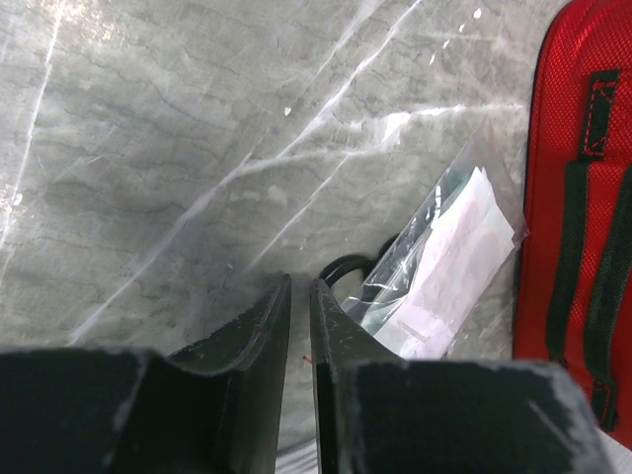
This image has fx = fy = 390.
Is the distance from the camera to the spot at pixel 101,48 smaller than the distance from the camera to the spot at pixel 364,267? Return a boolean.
true

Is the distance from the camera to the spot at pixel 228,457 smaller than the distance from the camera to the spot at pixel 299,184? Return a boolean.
true

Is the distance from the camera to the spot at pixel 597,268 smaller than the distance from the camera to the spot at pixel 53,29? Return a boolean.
false

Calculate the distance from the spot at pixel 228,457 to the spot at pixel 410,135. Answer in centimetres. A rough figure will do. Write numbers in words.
fourteen centimetres

